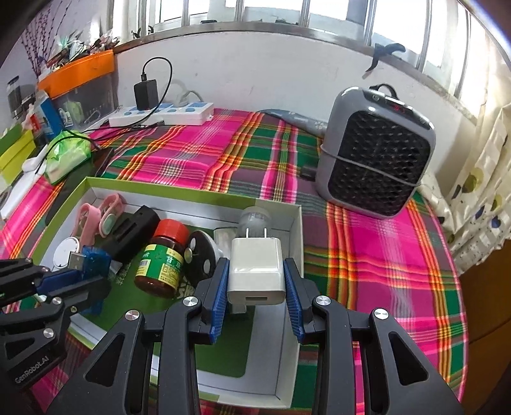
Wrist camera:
To crop this photo so the grey heater is cut out but the white charger stays in, which side should be trimmed: left or right?
right
Could the gripper sweep through the whole left half of the photo and hit the grey heater?
no
Is the left half of the image free of the part of the plaid cloth seen at (394, 264)?
yes
Trimming the image from the top edge downward, which of the grey heater or the white charger stays visible longer?
the white charger
